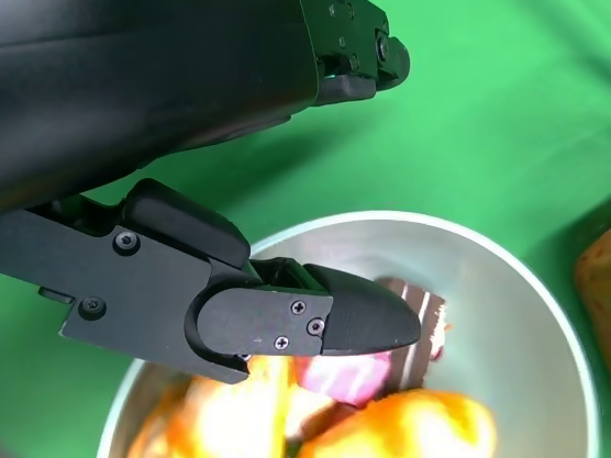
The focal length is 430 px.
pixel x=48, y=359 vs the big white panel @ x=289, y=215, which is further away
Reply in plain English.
The camera can't see the big white panel from here.

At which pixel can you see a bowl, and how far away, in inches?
x=541, y=332, 7.7 in

